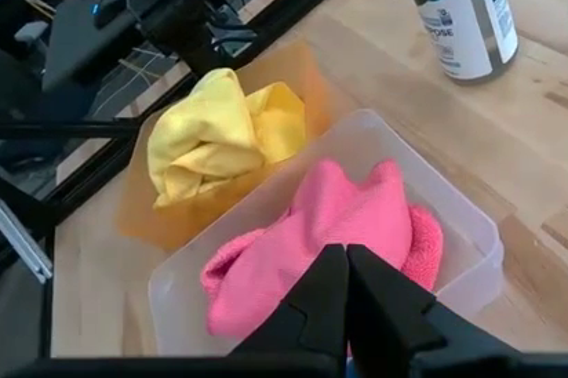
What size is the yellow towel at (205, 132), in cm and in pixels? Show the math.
Real size ~ 16.8 cm
Edges: (148, 156), (296, 95)
Size in pixels = sqrt((296 - 148)**2 + (156 - 95)**2) = 160 px
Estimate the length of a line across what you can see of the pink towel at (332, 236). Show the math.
Real size ~ 19.2 cm
Edges: (204, 269), (427, 212)
Size in pixels = sqrt((427 - 204)**2 + (269 - 212)**2) = 230 px
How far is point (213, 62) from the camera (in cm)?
66.8
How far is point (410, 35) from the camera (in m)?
0.530
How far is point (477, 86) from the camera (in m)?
0.432
